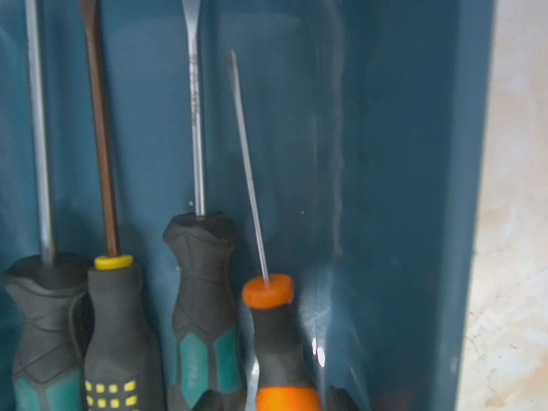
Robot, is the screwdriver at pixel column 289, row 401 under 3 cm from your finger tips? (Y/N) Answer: Y
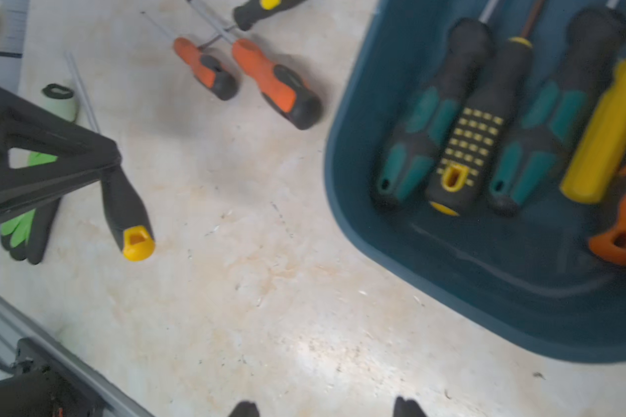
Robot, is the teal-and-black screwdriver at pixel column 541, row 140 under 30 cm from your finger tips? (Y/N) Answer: Y
